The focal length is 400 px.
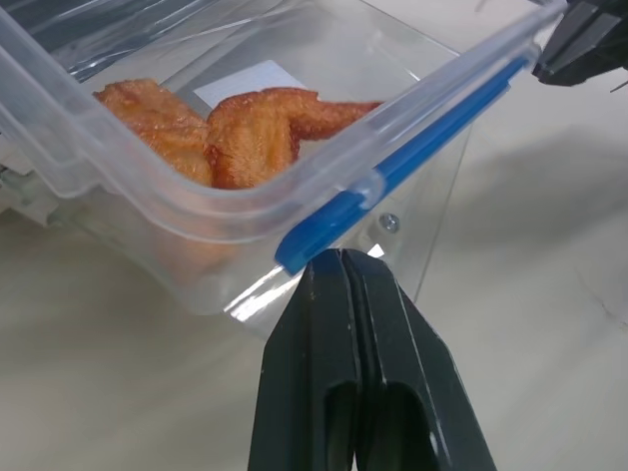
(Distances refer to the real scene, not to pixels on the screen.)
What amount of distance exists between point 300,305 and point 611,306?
195mm

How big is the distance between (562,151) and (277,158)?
0.211m

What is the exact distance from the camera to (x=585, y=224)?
0.219 m

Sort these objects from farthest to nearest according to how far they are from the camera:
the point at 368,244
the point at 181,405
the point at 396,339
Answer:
the point at 368,244, the point at 181,405, the point at 396,339

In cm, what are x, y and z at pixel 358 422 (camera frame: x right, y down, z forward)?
(0.7, 2.9, 6.1)

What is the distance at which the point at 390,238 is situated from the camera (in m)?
0.185

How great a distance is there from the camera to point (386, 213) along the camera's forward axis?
19.3 cm

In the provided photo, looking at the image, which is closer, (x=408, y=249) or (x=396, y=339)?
(x=396, y=339)

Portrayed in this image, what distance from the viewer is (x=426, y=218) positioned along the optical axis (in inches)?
7.67

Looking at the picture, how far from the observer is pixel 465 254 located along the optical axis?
189mm

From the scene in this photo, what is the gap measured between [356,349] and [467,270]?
0.138m

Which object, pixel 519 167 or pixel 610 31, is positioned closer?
pixel 610 31

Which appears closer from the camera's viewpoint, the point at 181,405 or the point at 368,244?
the point at 181,405

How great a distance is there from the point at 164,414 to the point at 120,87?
0.376 feet

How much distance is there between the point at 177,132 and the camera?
0.416 ft

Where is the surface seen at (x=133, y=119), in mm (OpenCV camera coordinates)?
(-60, -38, 129)

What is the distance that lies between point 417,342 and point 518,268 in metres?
0.153

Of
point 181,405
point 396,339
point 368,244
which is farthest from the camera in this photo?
point 368,244

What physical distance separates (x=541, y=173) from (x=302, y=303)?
0.220m

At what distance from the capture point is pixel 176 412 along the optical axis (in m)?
0.128

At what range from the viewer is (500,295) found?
18.0cm

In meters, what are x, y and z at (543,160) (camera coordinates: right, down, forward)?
(0.142, -0.047, 0.241)

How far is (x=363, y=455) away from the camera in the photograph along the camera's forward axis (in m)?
0.064
